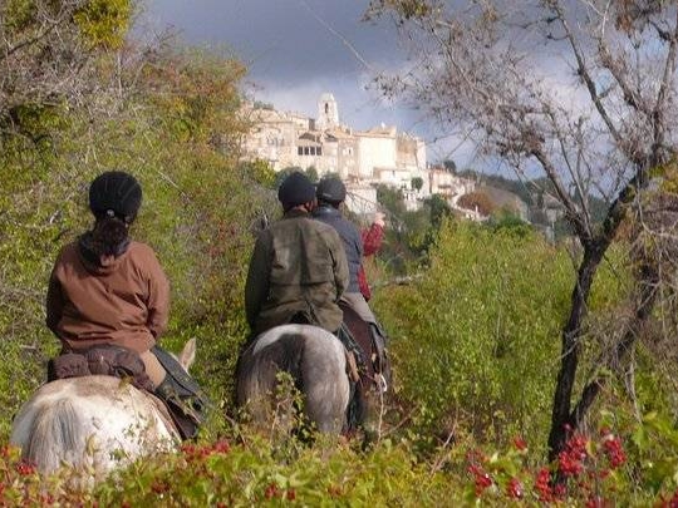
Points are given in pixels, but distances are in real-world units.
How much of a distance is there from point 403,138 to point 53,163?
358cm

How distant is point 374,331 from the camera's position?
13.1 metres

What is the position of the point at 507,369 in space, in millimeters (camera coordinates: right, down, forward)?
(3363, 2300, 33608)

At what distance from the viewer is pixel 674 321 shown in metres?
13.9

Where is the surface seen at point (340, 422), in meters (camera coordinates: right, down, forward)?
(0.01, 1.11, 11.14)

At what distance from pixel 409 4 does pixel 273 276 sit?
5.01 metres

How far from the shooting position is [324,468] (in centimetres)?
551

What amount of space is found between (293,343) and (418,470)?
15.4 feet

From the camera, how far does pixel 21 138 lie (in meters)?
16.4

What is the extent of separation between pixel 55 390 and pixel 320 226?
12.3ft

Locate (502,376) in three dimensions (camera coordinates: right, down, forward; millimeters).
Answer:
(3241, 2434, 33391)

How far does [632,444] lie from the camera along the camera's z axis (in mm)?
5852

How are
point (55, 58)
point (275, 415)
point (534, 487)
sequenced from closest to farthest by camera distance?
point (534, 487) → point (275, 415) → point (55, 58)

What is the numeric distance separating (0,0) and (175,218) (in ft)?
19.8

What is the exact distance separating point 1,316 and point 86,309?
7344 mm

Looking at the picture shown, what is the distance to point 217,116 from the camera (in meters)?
44.7

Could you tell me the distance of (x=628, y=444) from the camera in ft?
19.9

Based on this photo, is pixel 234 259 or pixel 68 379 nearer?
pixel 68 379

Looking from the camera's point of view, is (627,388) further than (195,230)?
No

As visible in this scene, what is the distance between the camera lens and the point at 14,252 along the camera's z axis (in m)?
16.4

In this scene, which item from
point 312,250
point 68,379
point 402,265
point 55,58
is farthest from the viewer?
point 402,265

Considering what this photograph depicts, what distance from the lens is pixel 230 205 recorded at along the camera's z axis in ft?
98.0

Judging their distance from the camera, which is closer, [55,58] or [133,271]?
[133,271]
